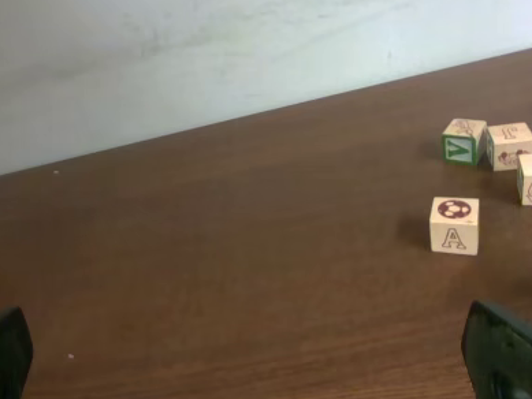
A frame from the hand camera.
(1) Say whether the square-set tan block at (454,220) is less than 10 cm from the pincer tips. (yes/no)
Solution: No.
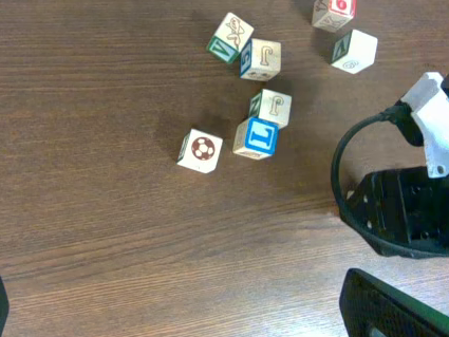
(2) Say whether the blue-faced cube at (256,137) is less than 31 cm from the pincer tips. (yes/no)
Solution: Yes.
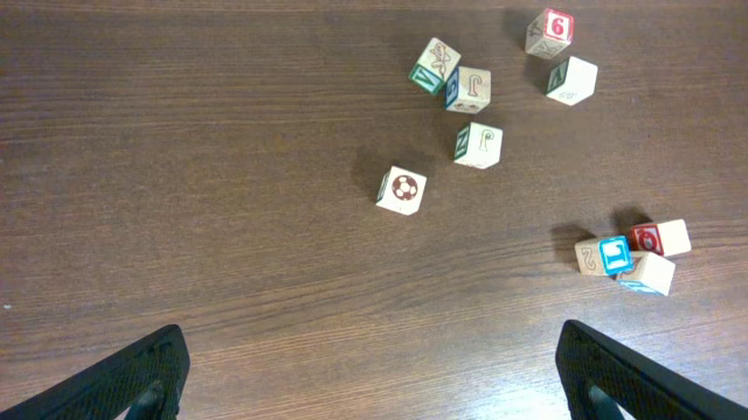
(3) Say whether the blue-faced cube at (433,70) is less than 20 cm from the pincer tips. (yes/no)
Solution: No.
